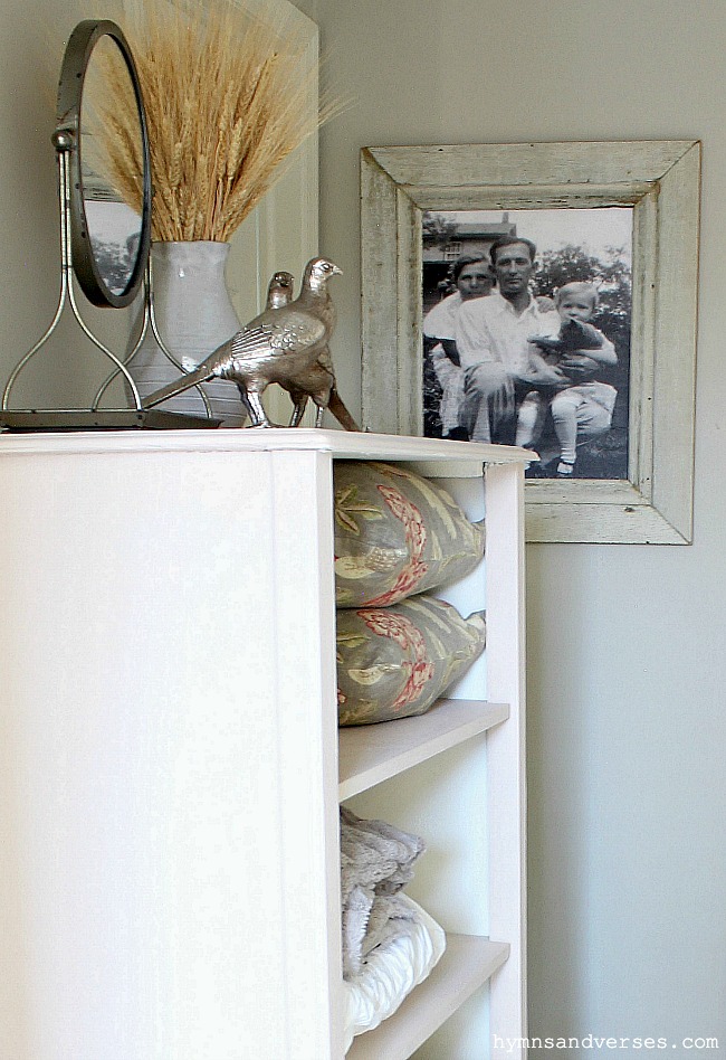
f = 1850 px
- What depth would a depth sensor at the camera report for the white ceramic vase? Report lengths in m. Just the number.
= 2.15
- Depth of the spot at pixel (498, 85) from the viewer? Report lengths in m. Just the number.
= 3.20
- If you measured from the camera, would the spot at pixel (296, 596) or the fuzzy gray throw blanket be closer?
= spot at pixel (296, 596)
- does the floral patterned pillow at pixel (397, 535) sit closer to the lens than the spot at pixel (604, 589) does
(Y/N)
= Y
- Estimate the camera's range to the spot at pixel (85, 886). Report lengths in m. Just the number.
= 1.89
